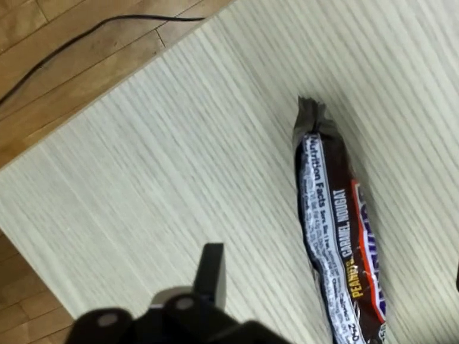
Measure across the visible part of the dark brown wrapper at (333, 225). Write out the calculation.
Physical span ≈ 3.2 cm
Edge pixels: (302, 234), (367, 216)
Span in pixels = √((367 − 302)² + (234 − 216)²) = 67 px
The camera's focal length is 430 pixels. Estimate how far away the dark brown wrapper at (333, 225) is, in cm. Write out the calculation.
Depth = focal length × physical span / span in pixels = 430 × 3.2 / 67 = 20.5 cm
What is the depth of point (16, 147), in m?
1.027
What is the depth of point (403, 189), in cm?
21.4
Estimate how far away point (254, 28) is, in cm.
19.8
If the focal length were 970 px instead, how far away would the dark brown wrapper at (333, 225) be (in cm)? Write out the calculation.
Depth = focal length × physical span / span in pixels = 970 × 3.2 / 67 = 46.3 cm
